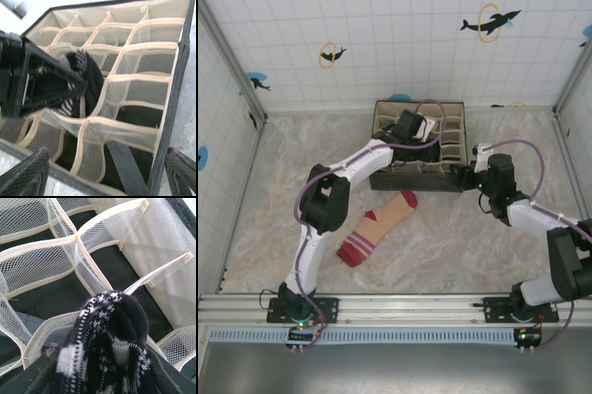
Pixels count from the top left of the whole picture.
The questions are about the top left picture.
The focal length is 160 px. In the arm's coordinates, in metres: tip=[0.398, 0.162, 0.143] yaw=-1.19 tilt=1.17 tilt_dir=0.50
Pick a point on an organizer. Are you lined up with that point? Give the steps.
Organizer: at (175, 81)
Going straight down, the gripper lands at: (136, 193)
Error right in the picture ≈ 0.061 m
Error up in the picture ≈ 0.081 m
Picture right, in the arm's axes = (cos(yaw), sin(yaw)) = (cos(-1.19), sin(-1.19)) = (0.372, -0.928)
Picture up, in the arm's axes = (-sin(yaw), cos(yaw)) = (0.928, 0.372)
Move = error right × picture right + error up × picture up = 0.061 × (0.372, -0.928) + 0.081 × (0.928, 0.372) = (0.098, -0.026) m
Goal = tip + move = (0.398, 0.162) + (0.098, -0.026) = (0.496, 0.136) m
Length of the move = √(0.098² + (-0.026)²) = 0.101 m
Lined up (within 0.02 m)? 0.101 ≥ 0.02, so no
